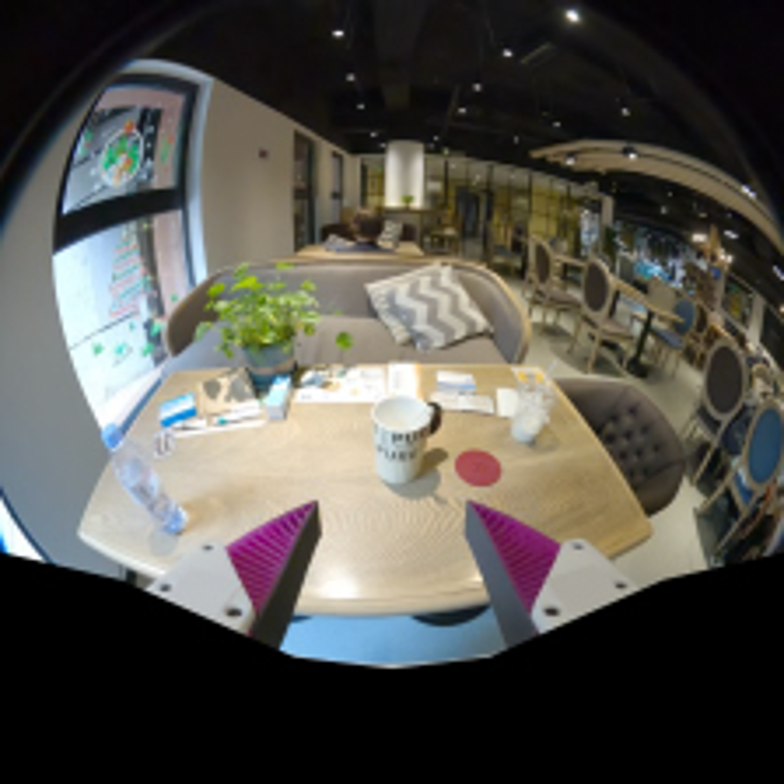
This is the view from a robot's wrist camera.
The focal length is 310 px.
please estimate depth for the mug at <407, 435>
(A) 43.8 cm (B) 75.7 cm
(A) 43.8 cm
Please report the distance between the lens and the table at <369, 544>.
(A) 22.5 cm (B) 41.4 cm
(B) 41.4 cm
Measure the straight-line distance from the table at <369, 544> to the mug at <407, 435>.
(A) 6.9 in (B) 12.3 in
(A) 6.9 in
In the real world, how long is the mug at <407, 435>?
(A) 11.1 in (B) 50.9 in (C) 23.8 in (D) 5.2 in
(D) 5.2 in
